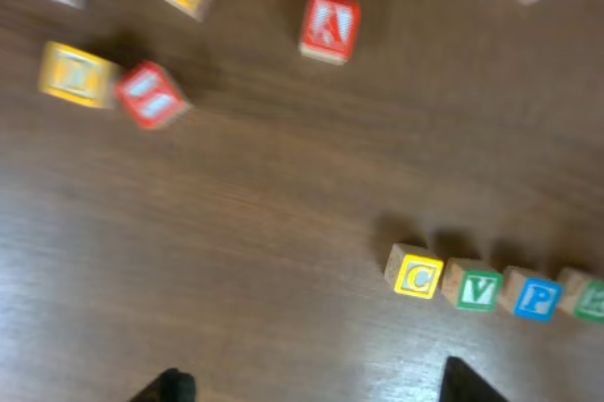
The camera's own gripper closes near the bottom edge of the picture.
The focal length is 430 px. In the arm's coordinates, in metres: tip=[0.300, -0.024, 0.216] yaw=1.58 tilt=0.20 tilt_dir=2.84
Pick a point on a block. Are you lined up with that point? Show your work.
Block: pixel (329, 27)
Spot straight below the gripper: (282, 204)
Gap right in the image: about 0.029 m
Gap up in the image: about 0.114 m
Image right, in the arm's axes = (cos(yaw), sin(yaw)) = (cos(1.58), sin(1.58)) = (-0.009, 1.000)
Image up, in the arm's axes = (-sin(yaw), cos(yaw)) = (-1.000, -0.009)
Move = gap right * image right + gap up * image up = 0.029 * (-0.009, 1.000) + 0.114 * (-1.000, -0.009) = (-0.114, 0.028) m
New position = tip + move = (0.300, -0.024) + (-0.114, 0.028) = (0.186, 0.004) m
Length of the move = sqrt((-0.114)^2 + 0.028^2) = 0.117 m
Lined up (within 0.02 m)? 0.117 >= 0.02, so no
